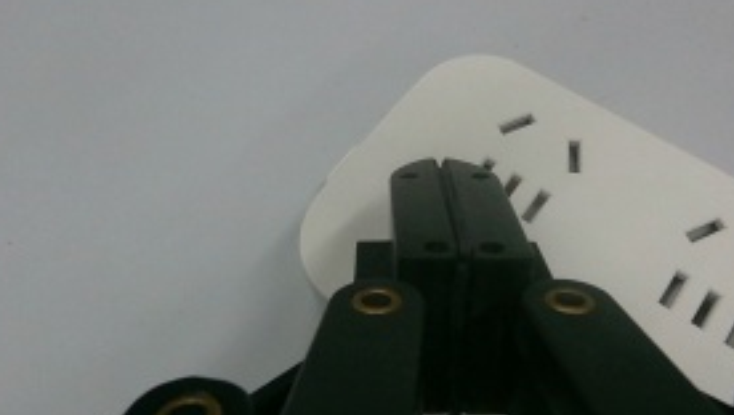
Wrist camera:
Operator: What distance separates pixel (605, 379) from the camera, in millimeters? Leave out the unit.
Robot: 60
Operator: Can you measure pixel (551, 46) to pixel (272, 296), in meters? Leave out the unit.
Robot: 0.106
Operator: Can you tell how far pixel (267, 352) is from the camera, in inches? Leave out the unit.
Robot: 5.3
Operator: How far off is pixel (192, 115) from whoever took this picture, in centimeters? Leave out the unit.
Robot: 16.8
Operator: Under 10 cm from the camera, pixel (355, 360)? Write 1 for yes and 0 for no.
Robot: 1
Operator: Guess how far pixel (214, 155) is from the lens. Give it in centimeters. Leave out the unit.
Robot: 16.0
